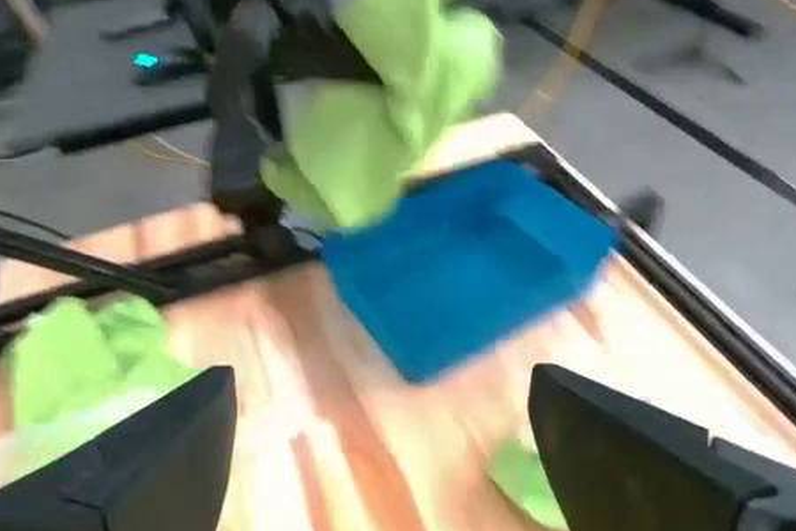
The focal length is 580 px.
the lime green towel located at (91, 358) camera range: 60.3 cm.
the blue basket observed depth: 67.0 cm.
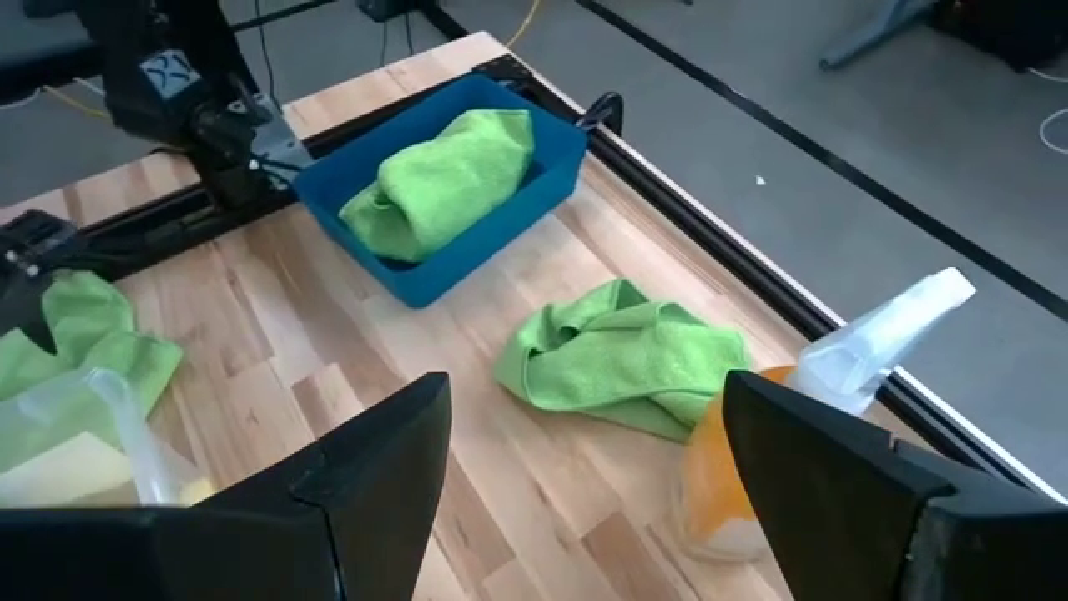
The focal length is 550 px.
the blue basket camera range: 58.2 cm.
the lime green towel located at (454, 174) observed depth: 51.3 cm.
